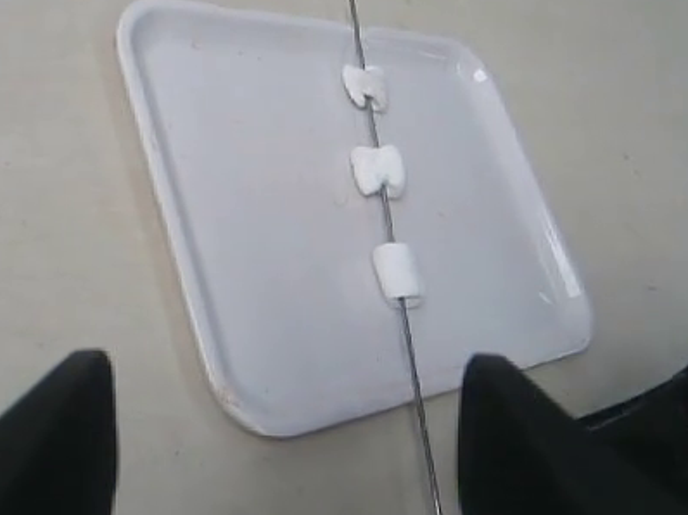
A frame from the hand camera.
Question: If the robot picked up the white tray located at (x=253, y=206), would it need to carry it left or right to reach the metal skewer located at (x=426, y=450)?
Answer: Right

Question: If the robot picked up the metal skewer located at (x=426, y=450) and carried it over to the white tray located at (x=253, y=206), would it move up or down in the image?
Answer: Up

